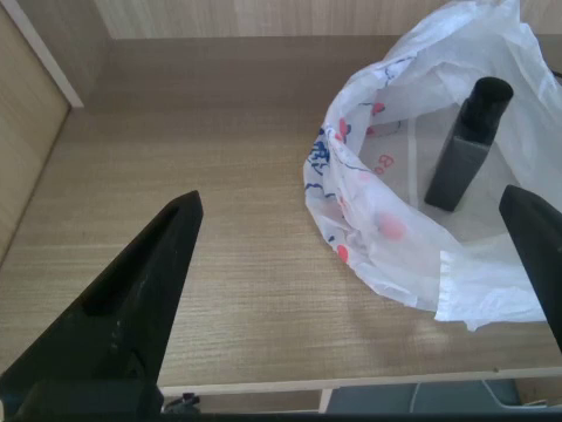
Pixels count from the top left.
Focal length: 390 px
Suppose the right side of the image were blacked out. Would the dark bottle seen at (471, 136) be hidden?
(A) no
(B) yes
(B)
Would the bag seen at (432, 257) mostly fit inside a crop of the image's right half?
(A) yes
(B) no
(A)
